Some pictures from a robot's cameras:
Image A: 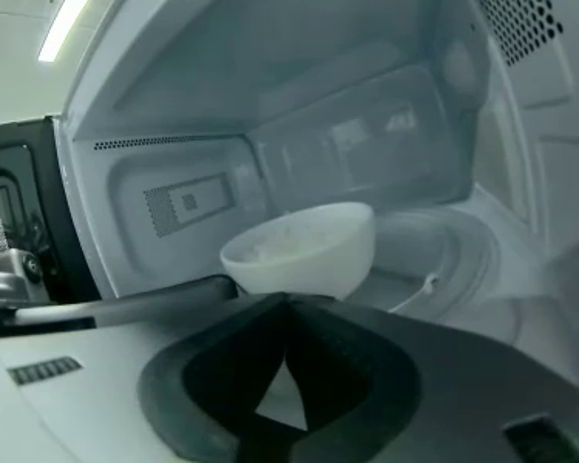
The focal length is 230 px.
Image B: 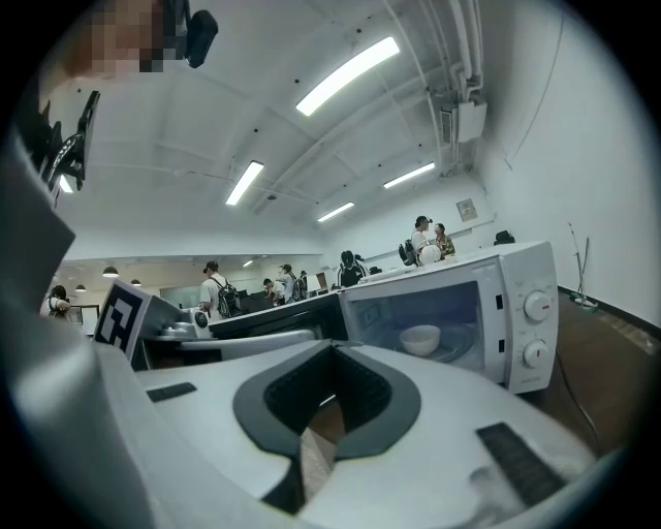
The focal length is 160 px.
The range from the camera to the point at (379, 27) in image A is 119mm.
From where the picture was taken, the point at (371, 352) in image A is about 72mm away.
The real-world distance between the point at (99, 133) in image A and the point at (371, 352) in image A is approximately 237mm.
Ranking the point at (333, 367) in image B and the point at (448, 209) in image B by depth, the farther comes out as the point at (448, 209) in image B.
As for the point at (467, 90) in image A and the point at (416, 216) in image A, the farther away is the point at (416, 216) in image A.
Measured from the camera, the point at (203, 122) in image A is 236mm away.
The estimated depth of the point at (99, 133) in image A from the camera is 154mm.
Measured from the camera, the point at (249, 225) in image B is 3909mm away.
